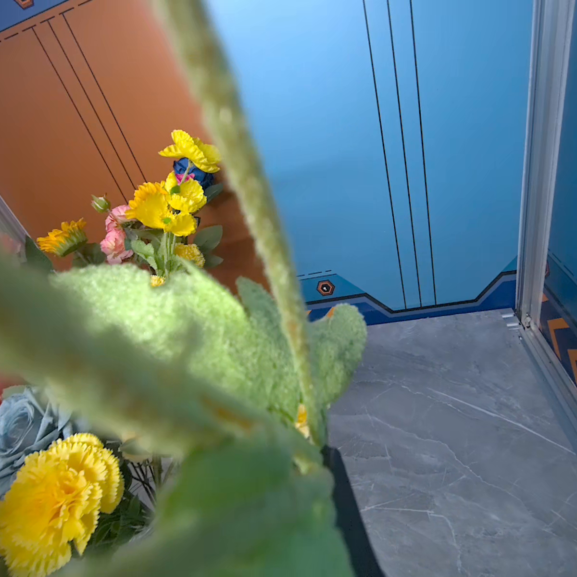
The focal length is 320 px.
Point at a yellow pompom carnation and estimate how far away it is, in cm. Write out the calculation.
Location: (55, 499)
Endpoints: (17, 477), (91, 534)
Size in pixels = sqrt((91 - 17)^2 + (534 - 477)^2) = 93 px
Physical size ≈ 6.4 cm
Depth = focal length * physical size / size in pixels = 320 * 6.4 / 93 = 22.0 cm
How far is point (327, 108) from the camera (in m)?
0.62
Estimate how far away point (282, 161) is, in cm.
68.1
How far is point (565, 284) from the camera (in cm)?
57.0
